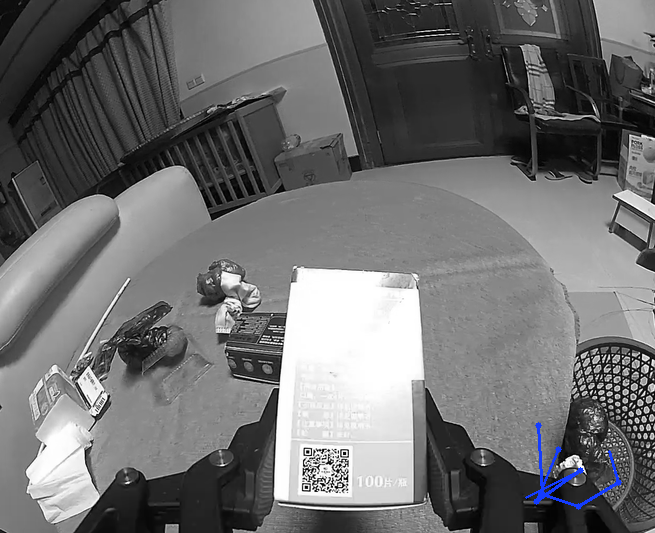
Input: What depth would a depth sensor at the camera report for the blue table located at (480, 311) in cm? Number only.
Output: 31.3
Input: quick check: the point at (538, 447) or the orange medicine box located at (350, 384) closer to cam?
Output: orange medicine box located at (350, 384)
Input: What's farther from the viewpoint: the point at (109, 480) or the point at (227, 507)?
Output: point at (109, 480)
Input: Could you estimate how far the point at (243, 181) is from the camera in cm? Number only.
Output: 213.0
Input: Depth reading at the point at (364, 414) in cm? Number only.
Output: 8.7
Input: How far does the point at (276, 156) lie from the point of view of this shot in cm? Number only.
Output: 227.4
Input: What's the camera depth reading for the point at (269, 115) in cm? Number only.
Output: 223.1
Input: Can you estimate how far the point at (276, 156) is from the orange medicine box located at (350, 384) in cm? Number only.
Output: 237.3
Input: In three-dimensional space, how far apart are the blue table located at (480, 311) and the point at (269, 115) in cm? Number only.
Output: 233.7
